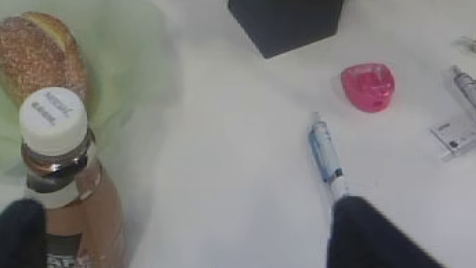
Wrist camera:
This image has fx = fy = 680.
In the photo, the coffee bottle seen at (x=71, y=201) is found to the left of the gripper.
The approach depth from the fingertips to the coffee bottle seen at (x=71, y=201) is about 20.5 centimetres.
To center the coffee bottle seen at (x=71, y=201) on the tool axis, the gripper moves 5.8 centimetres left and 12.0 centimetres down.
